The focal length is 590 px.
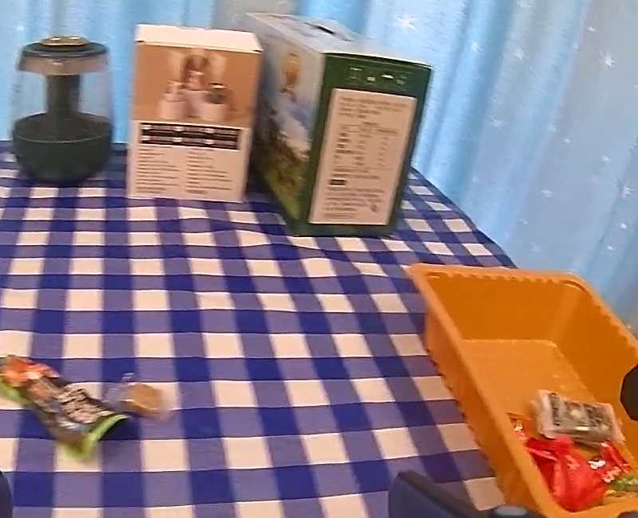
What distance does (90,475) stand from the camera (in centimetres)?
33.2

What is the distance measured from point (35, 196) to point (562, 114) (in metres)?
0.831

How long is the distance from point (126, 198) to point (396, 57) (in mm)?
337

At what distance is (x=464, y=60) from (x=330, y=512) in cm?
81.3

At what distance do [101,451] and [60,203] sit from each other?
0.353m

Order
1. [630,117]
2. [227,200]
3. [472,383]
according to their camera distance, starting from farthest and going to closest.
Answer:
[630,117]
[227,200]
[472,383]

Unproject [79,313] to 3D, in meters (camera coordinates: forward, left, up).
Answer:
(0.458, 0.196, -0.042)

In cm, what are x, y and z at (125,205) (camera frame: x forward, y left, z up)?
(63.5, 21.3, 6.2)

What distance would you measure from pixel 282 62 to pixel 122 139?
0.286 m

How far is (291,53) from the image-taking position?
61.8 centimetres

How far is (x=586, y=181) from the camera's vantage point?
0.989 meters

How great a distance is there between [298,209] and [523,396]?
0.986ft

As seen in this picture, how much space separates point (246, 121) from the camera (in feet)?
2.118

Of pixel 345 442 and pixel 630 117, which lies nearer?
pixel 345 442

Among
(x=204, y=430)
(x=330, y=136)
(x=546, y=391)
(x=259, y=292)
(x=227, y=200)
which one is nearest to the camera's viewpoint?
(x=204, y=430)

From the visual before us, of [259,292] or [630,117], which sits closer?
[259,292]

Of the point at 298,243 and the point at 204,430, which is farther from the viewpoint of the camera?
the point at 298,243

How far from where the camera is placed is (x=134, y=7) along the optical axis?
85.6 centimetres

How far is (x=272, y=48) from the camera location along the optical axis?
66.5cm

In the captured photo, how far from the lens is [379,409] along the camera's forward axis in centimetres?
44.7

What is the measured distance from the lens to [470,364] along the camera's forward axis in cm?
41.5

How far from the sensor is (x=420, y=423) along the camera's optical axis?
44.3 centimetres

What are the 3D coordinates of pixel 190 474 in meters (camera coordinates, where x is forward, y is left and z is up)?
(0.353, 0.079, -0.137)
